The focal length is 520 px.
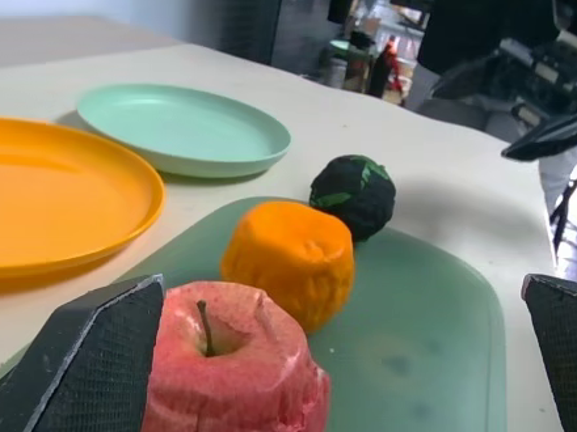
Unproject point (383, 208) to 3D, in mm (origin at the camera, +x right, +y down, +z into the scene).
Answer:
(63, -5, 345)

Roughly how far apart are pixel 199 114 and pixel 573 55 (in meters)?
0.342

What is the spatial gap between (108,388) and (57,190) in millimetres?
300

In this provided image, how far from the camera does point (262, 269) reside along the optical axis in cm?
23.8

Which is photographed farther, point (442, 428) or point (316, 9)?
point (316, 9)

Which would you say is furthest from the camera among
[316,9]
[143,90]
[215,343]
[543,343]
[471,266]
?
[316,9]

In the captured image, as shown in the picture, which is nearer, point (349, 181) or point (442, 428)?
point (442, 428)

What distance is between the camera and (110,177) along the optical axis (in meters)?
0.370

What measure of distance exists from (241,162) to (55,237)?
6.37 inches

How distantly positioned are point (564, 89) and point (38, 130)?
0.377 m

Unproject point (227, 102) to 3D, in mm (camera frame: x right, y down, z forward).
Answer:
(-65, -120, 559)

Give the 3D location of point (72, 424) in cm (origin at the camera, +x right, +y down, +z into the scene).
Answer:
(-2.7, 2.6, 6.3)

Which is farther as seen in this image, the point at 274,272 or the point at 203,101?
the point at 203,101

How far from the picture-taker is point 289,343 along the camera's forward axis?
0.156 m

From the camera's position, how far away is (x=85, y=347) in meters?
0.067

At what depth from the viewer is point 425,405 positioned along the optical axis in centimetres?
23.9

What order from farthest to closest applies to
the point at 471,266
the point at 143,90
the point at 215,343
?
1. the point at 143,90
2. the point at 471,266
3. the point at 215,343

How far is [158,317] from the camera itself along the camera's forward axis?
0.095m

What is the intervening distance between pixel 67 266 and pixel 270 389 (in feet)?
0.530

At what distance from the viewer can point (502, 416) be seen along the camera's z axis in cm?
24.3

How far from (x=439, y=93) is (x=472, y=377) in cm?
21.9

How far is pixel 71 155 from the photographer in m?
0.382

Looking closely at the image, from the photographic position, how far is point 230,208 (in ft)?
1.236
